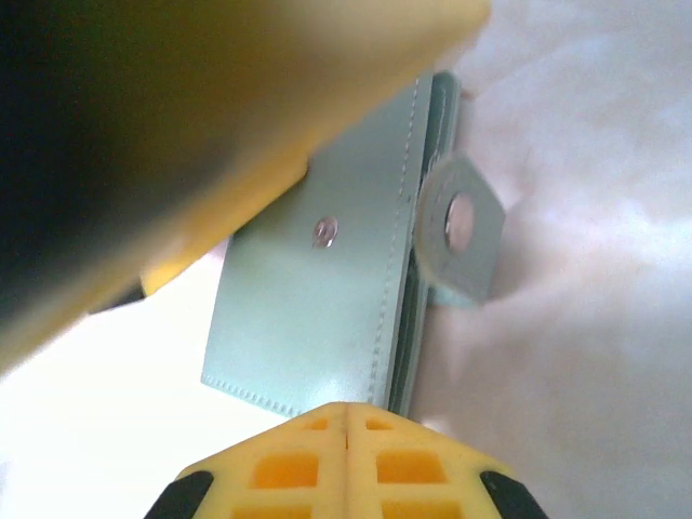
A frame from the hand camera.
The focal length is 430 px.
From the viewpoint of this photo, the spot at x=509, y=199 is 4.2 inches away.
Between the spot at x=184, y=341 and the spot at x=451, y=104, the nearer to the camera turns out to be the spot at x=451, y=104.
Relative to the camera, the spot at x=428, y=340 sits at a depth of 4.5 inches.
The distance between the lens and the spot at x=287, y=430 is 3.0 inches.
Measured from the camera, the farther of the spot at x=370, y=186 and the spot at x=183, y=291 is the spot at x=183, y=291.
